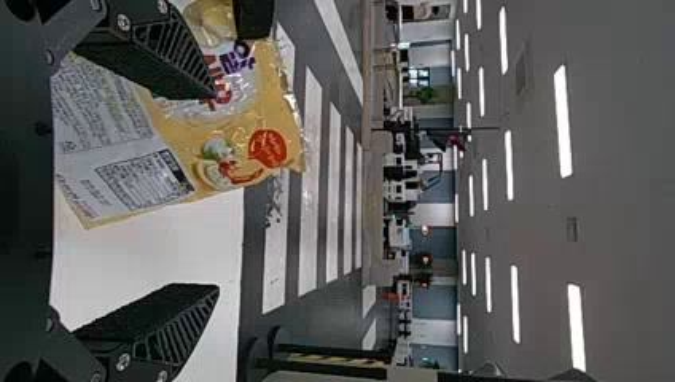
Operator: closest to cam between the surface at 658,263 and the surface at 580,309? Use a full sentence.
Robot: The surface at 658,263 and the surface at 580,309 differ in depth, and the closer of them is the surface at 658,263.
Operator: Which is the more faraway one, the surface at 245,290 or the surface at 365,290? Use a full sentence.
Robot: Ranking the surface at 245,290 and the surface at 365,290 by depth, the farther comes out as the surface at 365,290.
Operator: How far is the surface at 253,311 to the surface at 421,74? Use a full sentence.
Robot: The straight-line distance between the surface at 253,311 and the surface at 421,74 is 13.56 metres.
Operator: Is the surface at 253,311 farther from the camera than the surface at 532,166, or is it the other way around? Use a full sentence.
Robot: Of the surface at 253,311 and the surface at 532,166, the more remote from the camera is the surface at 532,166.
